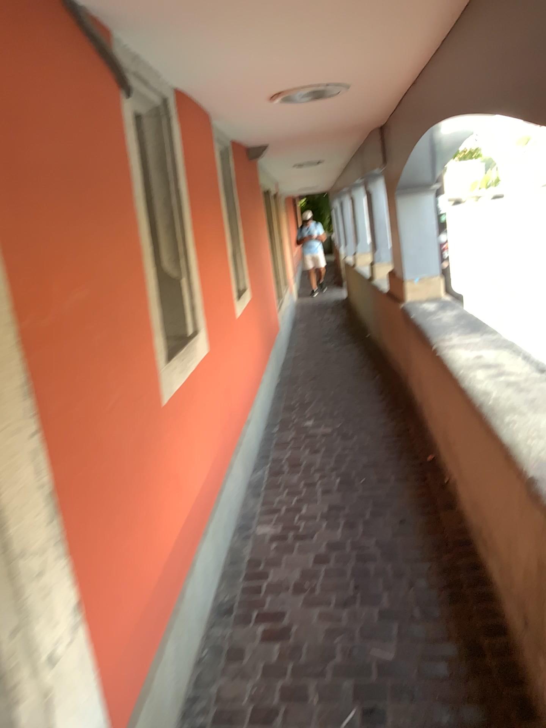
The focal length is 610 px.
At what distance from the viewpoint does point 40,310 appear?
128 cm

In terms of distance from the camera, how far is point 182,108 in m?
2.76

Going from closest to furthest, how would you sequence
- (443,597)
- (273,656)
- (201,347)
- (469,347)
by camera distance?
(273,656)
(443,597)
(201,347)
(469,347)

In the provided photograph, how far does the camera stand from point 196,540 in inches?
91.6

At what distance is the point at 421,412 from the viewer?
385cm

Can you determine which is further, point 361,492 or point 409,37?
point 361,492

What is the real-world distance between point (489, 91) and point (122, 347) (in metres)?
1.27

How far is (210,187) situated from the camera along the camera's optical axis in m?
3.29

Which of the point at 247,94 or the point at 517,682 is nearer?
the point at 517,682

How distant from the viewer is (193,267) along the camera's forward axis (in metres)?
2.77

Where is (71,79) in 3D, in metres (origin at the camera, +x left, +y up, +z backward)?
(0.51, 0.70, -1.52)

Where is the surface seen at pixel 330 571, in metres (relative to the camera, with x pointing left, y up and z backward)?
(-0.23, -0.86, -2.49)

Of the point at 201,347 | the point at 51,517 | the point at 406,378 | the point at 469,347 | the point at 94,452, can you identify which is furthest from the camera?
the point at 406,378

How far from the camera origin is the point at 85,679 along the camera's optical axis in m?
1.34

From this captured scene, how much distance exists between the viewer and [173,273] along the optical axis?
2.65 m

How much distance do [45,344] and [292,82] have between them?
1876 millimetres

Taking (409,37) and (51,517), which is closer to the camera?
(51,517)

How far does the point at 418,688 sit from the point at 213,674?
656 mm

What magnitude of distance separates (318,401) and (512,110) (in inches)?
136

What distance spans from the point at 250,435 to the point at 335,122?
2.06m

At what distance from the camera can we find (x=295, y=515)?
3029 millimetres

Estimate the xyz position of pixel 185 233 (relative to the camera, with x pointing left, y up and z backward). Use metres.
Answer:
(0.40, 0.58, -2.75)

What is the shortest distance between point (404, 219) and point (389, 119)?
1262 mm
